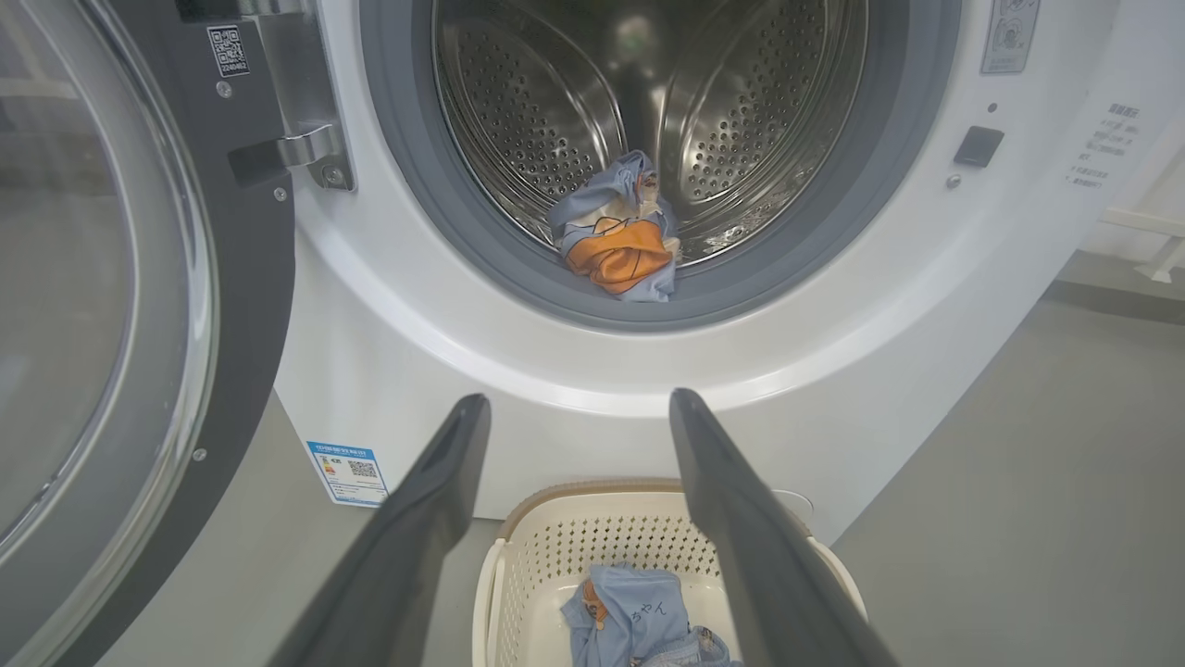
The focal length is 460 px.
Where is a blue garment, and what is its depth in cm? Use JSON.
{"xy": [640, 594], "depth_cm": 40.9}
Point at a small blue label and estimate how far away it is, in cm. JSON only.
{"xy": [347, 466], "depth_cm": 45.4}
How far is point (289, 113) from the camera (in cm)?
27.0
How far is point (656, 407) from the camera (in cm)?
39.6
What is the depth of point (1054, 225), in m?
0.28
